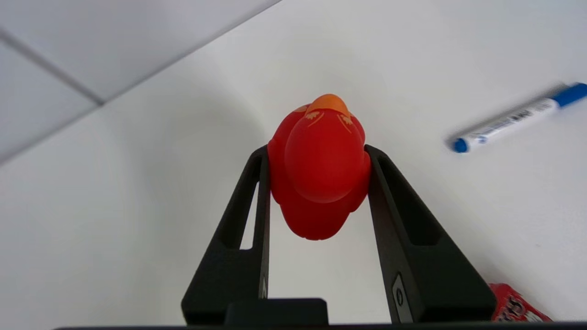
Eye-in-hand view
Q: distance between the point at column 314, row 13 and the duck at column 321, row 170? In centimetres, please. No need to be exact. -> 34cm
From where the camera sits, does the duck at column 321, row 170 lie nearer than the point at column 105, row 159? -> yes
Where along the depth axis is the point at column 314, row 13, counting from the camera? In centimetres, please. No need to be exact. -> 37cm
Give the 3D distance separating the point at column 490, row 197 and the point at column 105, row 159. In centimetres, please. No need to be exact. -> 41cm
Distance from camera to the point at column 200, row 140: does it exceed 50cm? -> no
